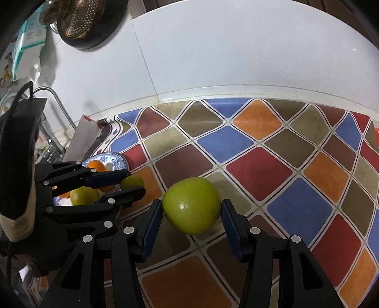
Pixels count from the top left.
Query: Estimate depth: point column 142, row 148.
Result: Roughly 26.8 cm.
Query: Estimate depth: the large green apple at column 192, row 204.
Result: Roughly 10.4 cm.
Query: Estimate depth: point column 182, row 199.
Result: Roughly 10.6 cm.
